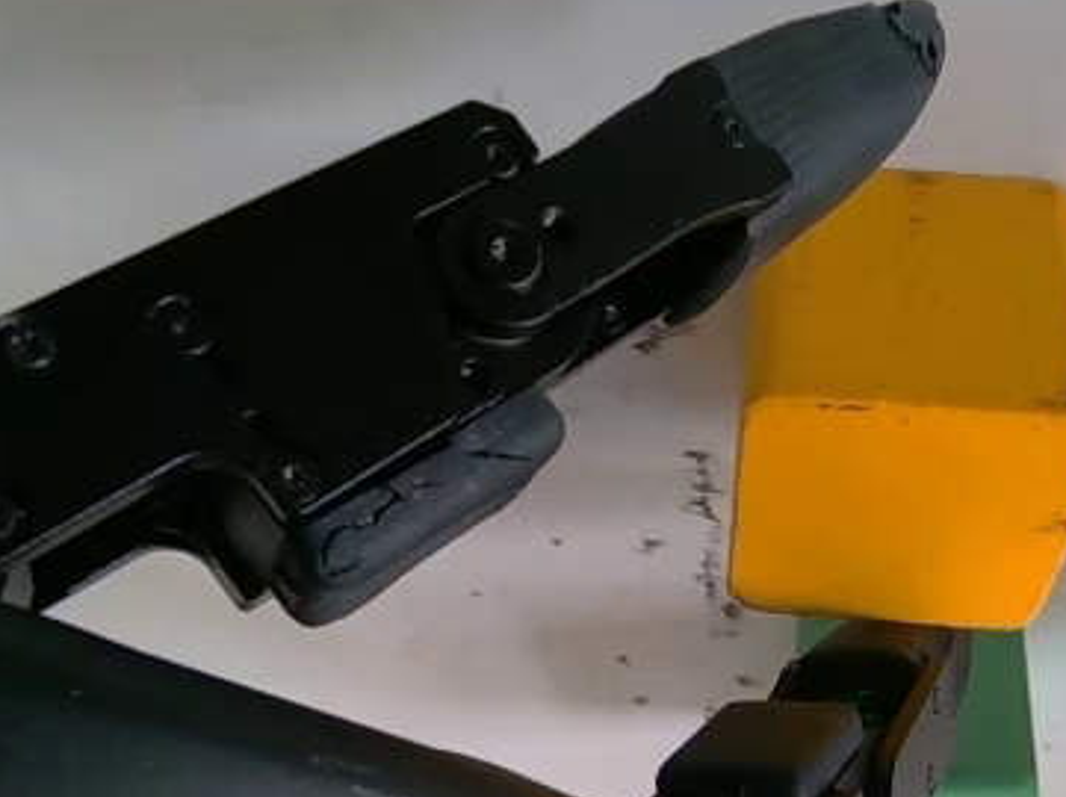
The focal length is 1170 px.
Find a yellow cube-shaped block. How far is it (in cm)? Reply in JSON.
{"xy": [931, 423], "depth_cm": 13.9}
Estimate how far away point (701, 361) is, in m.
0.203
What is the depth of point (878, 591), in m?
0.163
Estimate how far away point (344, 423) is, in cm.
8.3
